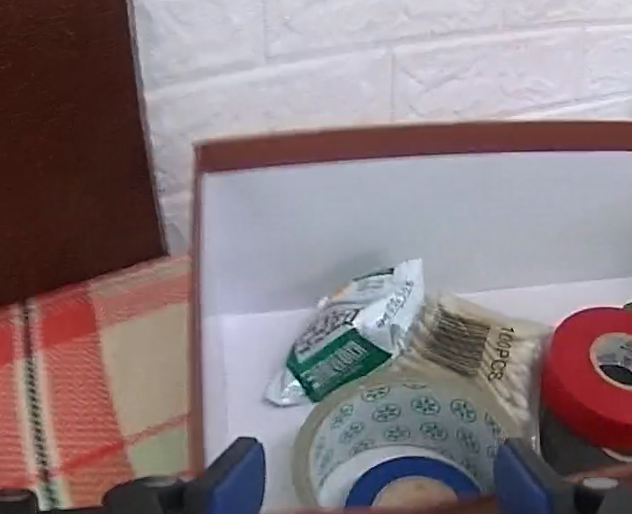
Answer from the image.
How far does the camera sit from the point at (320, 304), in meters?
In this image, the depth of the point at (320, 304) is roughly 0.349 meters.

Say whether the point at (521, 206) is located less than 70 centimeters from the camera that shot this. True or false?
True

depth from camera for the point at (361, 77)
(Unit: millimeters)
Relative to the camera, the point at (361, 77) sits at a depth of 457 millimeters.

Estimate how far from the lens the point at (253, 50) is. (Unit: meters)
The point at (253, 50) appears at a camera distance of 0.413 meters.

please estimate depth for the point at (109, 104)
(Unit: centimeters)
The point at (109, 104) lies at roughly 36.3 centimeters from the camera.

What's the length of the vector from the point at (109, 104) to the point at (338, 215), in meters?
The distance of the point at (109, 104) from the point at (338, 215) is about 0.152 meters.

